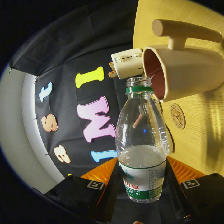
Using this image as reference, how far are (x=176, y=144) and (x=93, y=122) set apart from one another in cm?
62.4

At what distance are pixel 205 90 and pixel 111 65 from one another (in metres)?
0.523

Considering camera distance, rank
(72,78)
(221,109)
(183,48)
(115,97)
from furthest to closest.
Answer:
(72,78) → (115,97) → (221,109) → (183,48)

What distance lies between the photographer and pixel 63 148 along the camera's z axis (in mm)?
888

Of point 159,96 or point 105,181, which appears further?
point 159,96

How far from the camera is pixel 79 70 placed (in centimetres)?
90.4

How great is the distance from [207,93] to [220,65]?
81 mm

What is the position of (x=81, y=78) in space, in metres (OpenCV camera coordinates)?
(-0.302, -0.348, 0.887)

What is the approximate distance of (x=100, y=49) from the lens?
846 millimetres

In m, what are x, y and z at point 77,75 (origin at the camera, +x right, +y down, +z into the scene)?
(-0.370, -0.401, 0.906)

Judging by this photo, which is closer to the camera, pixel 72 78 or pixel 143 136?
pixel 143 136

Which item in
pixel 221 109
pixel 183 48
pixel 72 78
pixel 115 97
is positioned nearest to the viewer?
pixel 183 48

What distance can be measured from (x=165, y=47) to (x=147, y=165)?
5.72 inches

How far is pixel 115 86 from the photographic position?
80.0cm

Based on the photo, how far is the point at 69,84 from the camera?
917 mm

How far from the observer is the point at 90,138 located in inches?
32.26

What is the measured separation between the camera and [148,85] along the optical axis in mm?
104

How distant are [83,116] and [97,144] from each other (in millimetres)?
288

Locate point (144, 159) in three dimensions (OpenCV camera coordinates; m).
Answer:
(0.029, 0.054, 0.088)

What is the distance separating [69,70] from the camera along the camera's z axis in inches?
36.94

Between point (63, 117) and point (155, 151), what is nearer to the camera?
point (155, 151)

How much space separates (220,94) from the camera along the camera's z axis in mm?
91

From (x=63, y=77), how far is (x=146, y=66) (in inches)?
42.16
